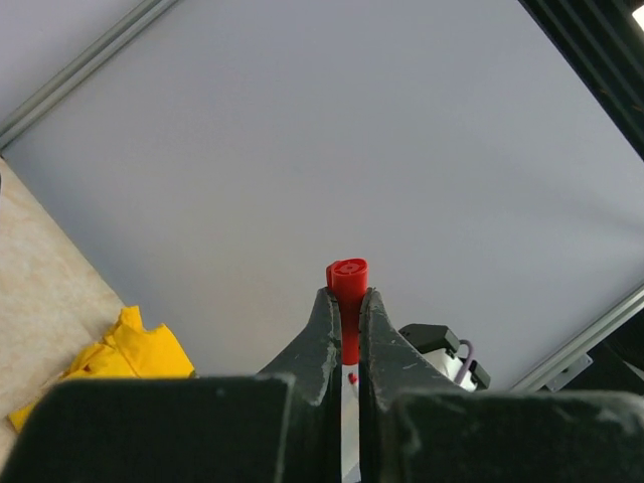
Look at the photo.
### Give an estimate of the distance between the point at (333, 33) and the point at (293, 363). Report lengths in inches. Round it. Just the number.
33

### Determine whether the point at (224, 359) or the point at (78, 271) is closer to the camera.
point at (78, 271)

### Which one is deeper in the image, the point at (492, 354) or the point at (293, 363)?
point at (492, 354)

### Any idea how far the point at (224, 359) is from the point at (583, 55) in inches? Round it. Just the number.
103

### How far back from the lens is the point at (373, 31) in inches? Round it. Just the number.
32

### How much distance separates the camera from the point at (583, 55) in inches? Round it. Just the number.
93

### Camera-to-point at (333, 33) range in inches? Round it. Just the number.
33

